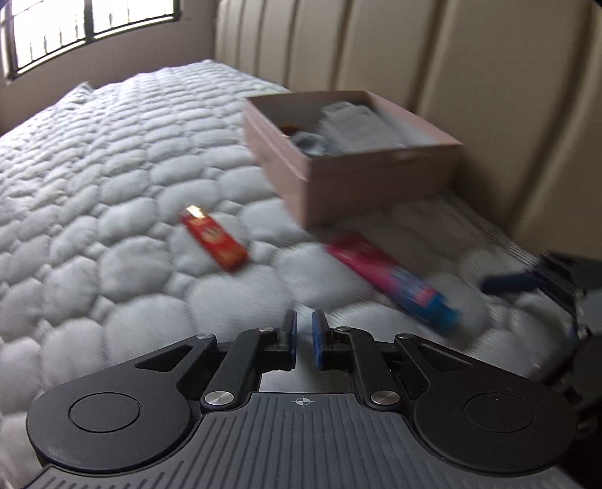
viewer distance to the red lighter at (212, 237) (millimetres) = 224
nearest pick (point (358, 325), the padded beige headboard at (451, 75)) = point (358, 325)
d(the red lighter at (212, 237), the padded beige headboard at (451, 75)) (millimetres) = 334
camera-to-pink cardboard box at (376, 180) distance (millimetres) = 251
point (390, 89) camera range (millimetres) = 358
